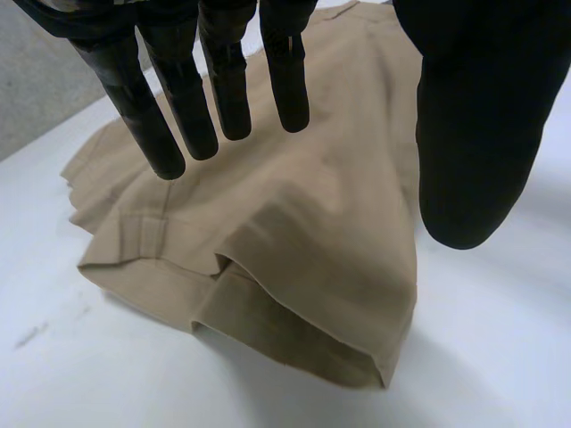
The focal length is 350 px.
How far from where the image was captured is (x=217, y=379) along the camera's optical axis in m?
0.21

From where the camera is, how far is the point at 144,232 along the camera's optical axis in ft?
0.97

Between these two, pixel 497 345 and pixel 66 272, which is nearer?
pixel 497 345

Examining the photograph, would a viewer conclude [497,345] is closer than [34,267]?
Yes

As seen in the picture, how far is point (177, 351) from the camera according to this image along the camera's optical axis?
0.740 feet

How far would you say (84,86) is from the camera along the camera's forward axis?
71.0 cm

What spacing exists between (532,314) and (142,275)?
10.06 inches

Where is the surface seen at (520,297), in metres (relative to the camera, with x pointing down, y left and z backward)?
(0.042, -0.122, -0.181)

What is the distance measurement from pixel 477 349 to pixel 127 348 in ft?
0.71

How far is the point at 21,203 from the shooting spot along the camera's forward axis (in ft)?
1.57

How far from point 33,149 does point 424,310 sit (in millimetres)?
737

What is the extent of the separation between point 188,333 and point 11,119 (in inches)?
26.89

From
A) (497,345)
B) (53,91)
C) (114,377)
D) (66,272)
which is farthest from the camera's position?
(53,91)

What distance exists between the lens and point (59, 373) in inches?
9.59

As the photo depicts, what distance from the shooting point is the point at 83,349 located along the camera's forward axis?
25.0cm

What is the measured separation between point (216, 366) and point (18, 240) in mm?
339

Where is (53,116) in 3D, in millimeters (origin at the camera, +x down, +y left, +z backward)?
(-203, 469, -698)

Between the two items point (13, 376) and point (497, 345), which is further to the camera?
point (13, 376)

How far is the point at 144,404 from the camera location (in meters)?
0.21

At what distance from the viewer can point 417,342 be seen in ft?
0.60

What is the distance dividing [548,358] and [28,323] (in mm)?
362

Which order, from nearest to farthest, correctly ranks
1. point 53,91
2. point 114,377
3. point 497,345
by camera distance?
point 497,345, point 114,377, point 53,91

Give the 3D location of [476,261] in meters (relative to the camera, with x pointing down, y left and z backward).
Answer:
(0.026, -0.110, -0.200)
